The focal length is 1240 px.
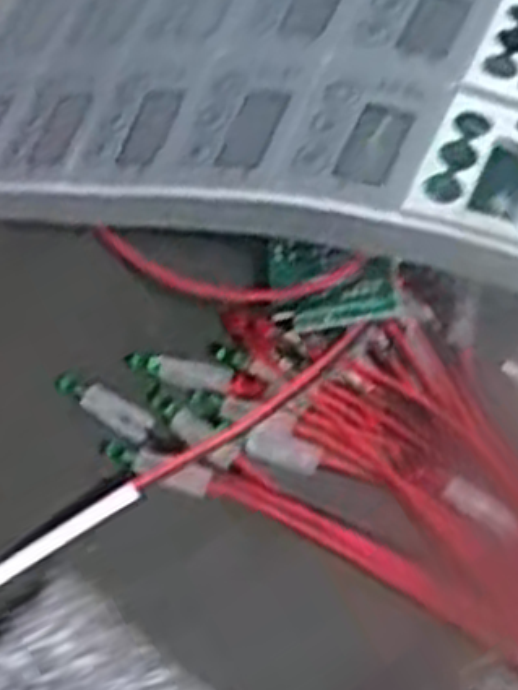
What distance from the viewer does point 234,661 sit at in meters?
0.292

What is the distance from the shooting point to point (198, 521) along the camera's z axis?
1.004 feet

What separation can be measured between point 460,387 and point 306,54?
9.4 centimetres

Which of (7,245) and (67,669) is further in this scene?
(7,245)

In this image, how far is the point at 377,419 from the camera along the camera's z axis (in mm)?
317

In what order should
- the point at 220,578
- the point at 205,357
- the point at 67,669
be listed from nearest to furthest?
the point at 67,669 → the point at 220,578 → the point at 205,357

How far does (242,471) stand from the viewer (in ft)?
1.034

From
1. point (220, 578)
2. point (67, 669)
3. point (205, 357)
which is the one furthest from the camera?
point (205, 357)

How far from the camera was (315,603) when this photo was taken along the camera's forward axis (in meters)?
0.298

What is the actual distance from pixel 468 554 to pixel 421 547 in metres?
0.012

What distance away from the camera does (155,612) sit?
0.295m

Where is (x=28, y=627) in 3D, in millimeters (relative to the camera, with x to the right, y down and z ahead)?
(-52, 64, 281)

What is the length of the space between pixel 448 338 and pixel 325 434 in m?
0.046

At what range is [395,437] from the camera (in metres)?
0.316

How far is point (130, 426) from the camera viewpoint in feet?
1.049

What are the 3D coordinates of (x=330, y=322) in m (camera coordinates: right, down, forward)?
(0.019, -0.006, 0.323)

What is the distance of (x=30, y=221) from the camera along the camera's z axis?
0.336 meters

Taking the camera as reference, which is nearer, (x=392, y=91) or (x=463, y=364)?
(x=392, y=91)

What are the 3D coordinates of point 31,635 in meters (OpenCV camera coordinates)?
(-0.051, 0.065, 0.279)

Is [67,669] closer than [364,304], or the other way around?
[67,669]

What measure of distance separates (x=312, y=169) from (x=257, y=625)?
10.9 centimetres

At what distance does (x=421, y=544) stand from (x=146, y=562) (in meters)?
0.067

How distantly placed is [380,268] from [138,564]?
97 millimetres
